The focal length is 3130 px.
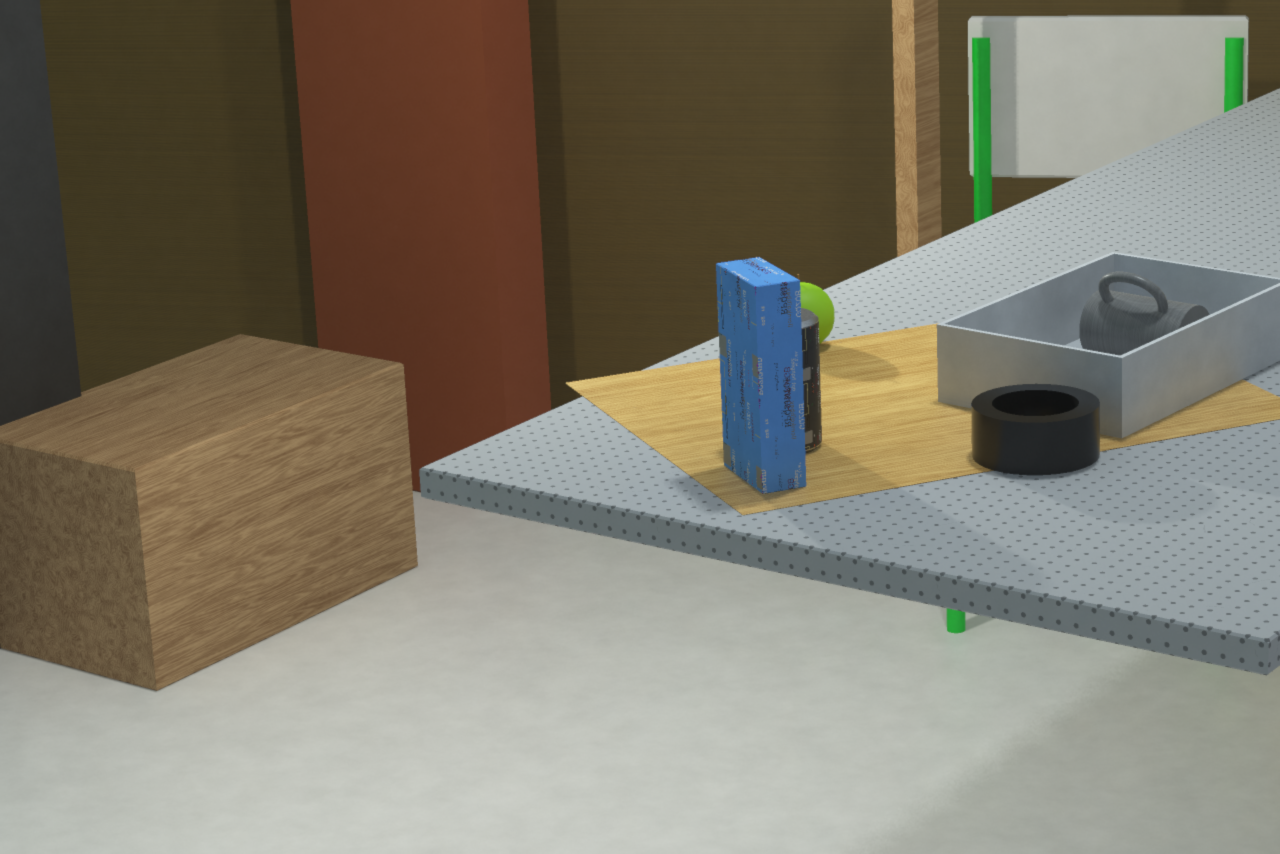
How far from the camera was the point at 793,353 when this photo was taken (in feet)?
8.74

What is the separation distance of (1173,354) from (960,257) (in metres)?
0.59

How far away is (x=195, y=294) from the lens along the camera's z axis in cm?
584.5

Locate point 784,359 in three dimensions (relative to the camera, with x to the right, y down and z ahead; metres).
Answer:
(0.123, -0.057, 2.663)

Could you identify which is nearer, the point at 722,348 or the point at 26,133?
the point at 722,348

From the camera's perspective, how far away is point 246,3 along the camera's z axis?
18.513 feet

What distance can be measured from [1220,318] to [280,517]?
216.6 cm

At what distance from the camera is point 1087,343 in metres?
2.99

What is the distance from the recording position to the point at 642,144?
5558 mm

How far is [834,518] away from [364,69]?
2.72m

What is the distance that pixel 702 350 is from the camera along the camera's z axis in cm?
311.2

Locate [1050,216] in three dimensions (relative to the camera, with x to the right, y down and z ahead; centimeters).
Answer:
(46.6, -23.9, 355.4)

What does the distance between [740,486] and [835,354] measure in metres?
0.40

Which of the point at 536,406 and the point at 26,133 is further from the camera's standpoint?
the point at 536,406

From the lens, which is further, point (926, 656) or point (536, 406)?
point (536, 406)

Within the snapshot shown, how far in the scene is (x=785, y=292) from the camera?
2.65 m

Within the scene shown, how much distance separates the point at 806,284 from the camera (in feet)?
10.13
